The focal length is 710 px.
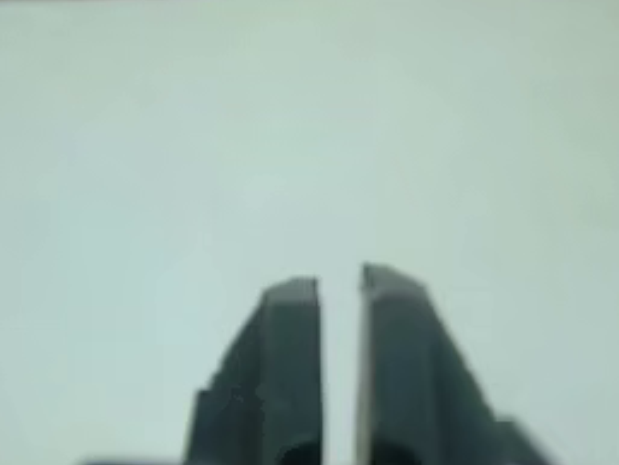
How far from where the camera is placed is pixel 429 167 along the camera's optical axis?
1.460ft

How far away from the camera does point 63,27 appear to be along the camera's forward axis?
22.94 inches

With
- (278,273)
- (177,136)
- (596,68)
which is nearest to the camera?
(278,273)

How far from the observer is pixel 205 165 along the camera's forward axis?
421 millimetres

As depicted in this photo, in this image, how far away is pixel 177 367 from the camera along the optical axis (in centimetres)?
27.5

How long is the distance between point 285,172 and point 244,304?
128 millimetres

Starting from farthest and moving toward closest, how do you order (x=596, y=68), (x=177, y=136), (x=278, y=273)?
1. (x=596, y=68)
2. (x=177, y=136)
3. (x=278, y=273)

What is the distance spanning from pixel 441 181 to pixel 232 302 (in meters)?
0.174

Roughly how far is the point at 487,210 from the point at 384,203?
0.197 feet

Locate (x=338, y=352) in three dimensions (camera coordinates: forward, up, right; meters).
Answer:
(0.275, -0.047, 0.011)

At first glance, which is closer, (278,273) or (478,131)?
(278,273)

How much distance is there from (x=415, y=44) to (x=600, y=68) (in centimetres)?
16.2

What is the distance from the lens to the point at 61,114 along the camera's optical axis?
457 millimetres

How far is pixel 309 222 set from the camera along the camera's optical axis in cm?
37.8

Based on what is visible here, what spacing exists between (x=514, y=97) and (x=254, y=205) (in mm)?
265

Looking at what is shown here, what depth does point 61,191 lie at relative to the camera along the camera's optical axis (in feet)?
1.249

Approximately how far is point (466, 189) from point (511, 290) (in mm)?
100

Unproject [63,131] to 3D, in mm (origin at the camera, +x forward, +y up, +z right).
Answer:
(438, 58, -144)

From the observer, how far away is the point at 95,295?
1.017 feet

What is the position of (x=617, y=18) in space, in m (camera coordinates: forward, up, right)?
(0.771, 0.220, 0.321)

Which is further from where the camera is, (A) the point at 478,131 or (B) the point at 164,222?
(A) the point at 478,131

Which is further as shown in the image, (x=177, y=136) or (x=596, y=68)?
(x=596, y=68)

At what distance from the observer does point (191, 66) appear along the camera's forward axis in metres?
0.543
